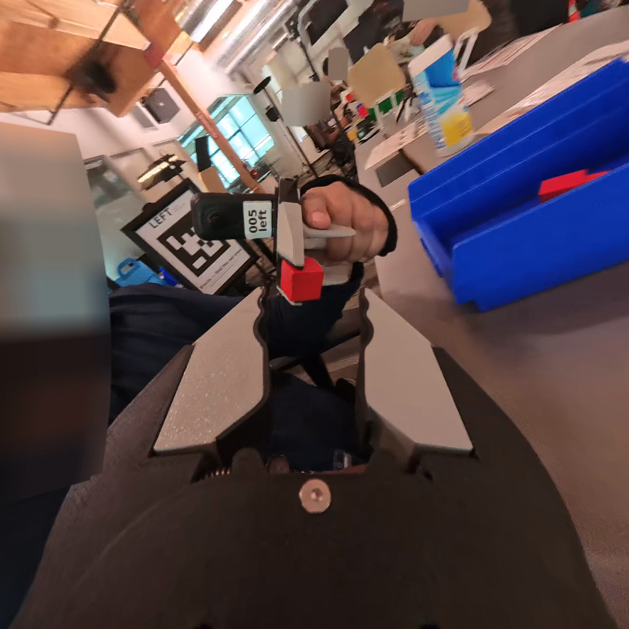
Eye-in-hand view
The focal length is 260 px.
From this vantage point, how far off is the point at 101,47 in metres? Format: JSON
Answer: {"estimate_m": 3.637}
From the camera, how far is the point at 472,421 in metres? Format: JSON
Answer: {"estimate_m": 0.068}
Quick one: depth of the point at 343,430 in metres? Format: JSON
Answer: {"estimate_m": 0.357}
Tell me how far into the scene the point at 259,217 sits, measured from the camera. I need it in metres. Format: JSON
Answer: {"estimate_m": 0.281}
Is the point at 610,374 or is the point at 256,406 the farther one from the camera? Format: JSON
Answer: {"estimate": "point at 610,374"}
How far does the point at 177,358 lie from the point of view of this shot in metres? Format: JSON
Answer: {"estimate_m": 0.086}
